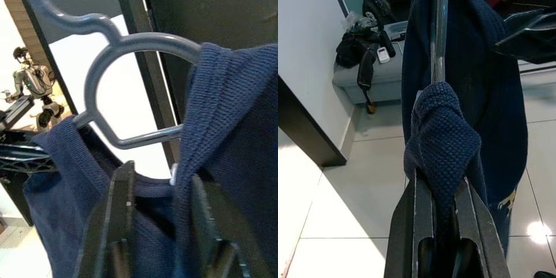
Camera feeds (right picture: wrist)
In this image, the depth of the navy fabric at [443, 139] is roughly 3.2 in.
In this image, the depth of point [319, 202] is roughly 42.7 in.
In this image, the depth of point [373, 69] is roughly 44.2 in.
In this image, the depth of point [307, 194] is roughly 43.5 in.
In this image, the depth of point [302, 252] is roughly 37.8 in.
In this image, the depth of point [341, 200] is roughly 42.2 in.
